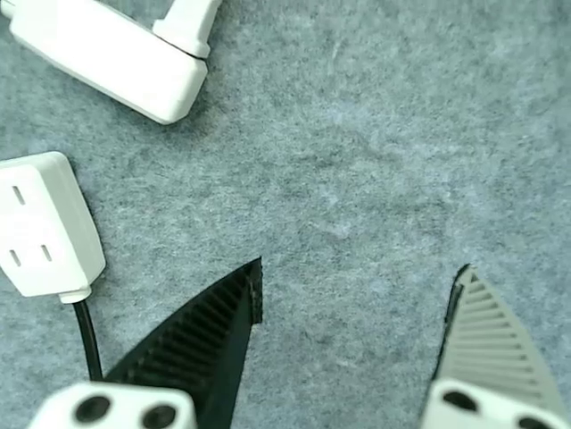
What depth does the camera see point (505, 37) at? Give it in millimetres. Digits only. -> 134
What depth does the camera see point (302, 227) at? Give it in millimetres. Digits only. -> 158
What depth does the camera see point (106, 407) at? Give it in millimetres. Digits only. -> 70
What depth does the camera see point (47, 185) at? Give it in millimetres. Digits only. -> 131
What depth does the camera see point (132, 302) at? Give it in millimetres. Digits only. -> 170
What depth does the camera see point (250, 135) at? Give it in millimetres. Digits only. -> 145
